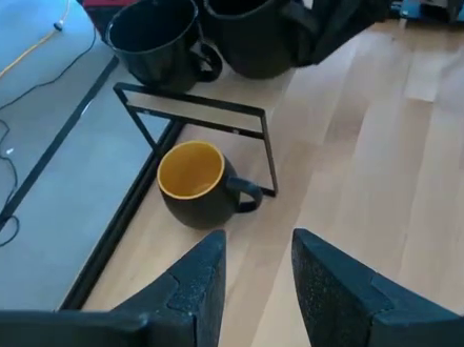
Teleop check — nudging the hand 60 cm forward, would it still be short of the black mug at [154, 35]?
A) No B) Yes
=> A)
Is the black mug at [154, 35] positioned to the left or right of the gripper in this frame?
A) left B) right
=> A)
Looking through the wrist camera, do I go up or down to face the black mug at [154, 35] head-on?
A) down B) up
=> B)
